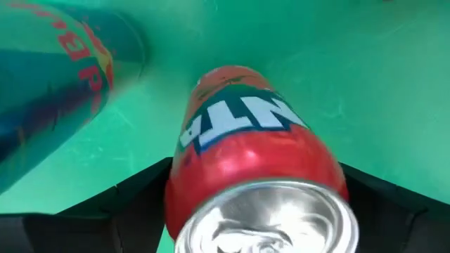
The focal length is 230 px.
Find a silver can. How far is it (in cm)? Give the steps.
Location: (275, 215)
Endpoints: (192, 216), (354, 216)
Apparent size = 354 - 192 = 162 px
Real size ~ 4.7 cm
Distance = focal length * real size / apparent size = 230 * 4.7 / 162 = 6.7 cm
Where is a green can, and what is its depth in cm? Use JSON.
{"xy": [72, 48], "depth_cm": 9.3}
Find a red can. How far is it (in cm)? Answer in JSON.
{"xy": [249, 143], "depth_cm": 6.8}
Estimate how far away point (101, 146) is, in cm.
19.7
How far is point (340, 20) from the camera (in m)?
0.157
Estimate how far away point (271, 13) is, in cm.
15.4
